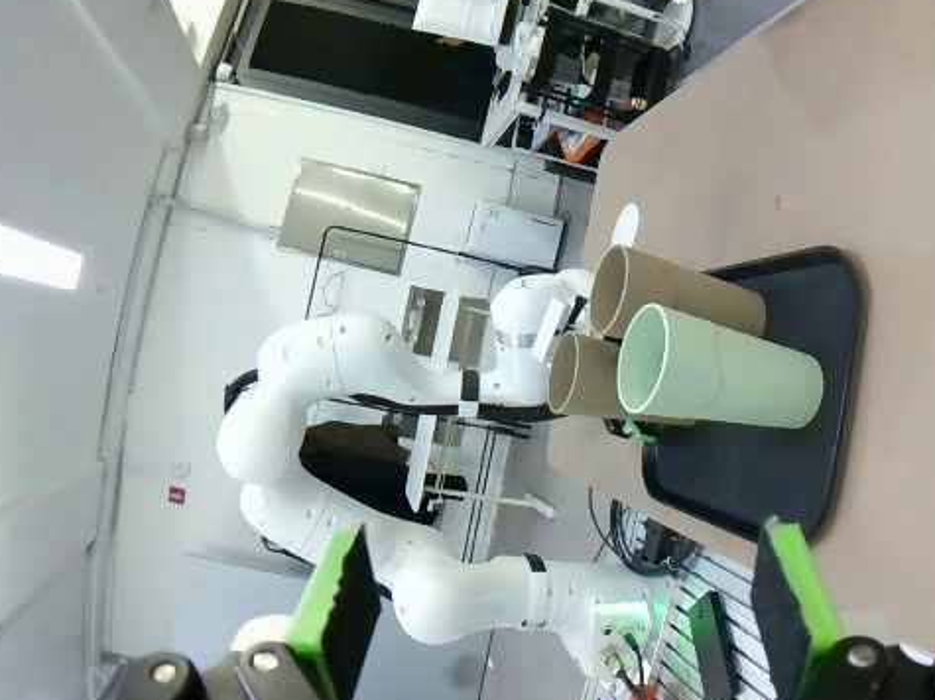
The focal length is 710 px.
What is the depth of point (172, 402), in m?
4.002
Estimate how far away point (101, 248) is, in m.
3.225
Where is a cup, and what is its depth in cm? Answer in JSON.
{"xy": [685, 368], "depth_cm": 51.0}
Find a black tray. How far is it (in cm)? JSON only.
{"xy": [733, 476], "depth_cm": 66.6}
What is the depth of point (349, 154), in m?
4.390
